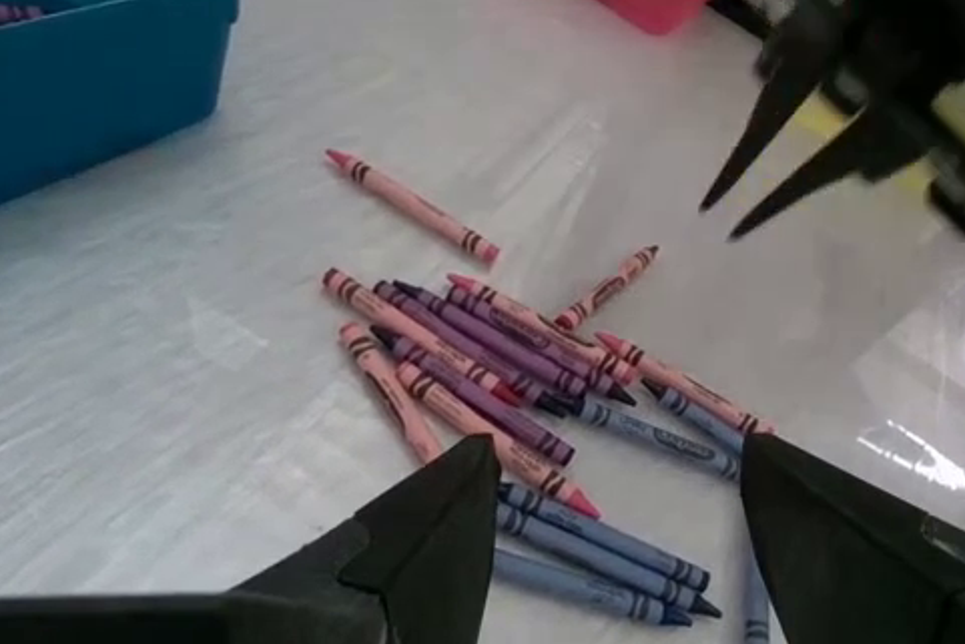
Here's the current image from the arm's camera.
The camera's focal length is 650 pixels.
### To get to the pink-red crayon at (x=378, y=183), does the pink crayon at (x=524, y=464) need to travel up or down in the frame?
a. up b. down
a.

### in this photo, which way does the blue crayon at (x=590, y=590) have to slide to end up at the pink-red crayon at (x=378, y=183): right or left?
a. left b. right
a.

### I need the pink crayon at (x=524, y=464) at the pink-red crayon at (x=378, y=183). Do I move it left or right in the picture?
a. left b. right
a.

